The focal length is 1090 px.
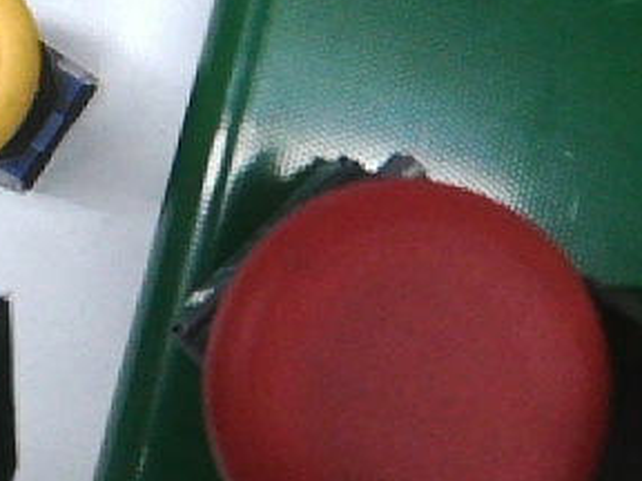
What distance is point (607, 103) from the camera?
0.181m

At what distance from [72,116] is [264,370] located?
12.9 cm

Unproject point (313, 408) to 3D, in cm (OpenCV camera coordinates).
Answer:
(-0.1, 1.6, 10.6)

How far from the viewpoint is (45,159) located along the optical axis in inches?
8.74

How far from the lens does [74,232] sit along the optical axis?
0.243 metres

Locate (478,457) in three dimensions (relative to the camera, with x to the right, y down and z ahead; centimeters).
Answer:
(1.5, 2.1, 10.9)

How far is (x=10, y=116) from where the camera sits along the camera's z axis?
16.9cm

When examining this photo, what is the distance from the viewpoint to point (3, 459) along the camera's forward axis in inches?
4.67

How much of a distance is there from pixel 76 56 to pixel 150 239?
1.74 inches

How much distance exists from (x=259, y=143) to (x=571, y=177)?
2.04 inches

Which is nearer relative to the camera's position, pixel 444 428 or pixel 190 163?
pixel 444 428

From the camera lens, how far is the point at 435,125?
0.587 feet

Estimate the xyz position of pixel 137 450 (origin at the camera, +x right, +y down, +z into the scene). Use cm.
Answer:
(-2.9, 3.3, 17.6)

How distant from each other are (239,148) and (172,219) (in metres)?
0.016

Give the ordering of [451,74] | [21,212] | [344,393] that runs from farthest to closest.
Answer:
[21,212], [451,74], [344,393]

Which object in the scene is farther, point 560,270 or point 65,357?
point 65,357

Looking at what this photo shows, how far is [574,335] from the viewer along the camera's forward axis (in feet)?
0.356

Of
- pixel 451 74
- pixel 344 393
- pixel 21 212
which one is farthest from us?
pixel 21 212

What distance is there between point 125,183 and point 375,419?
5.80 inches

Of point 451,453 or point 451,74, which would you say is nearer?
point 451,453

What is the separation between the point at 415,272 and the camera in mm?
106

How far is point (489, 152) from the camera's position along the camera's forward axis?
0.180 m

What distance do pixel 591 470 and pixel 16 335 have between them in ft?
0.528
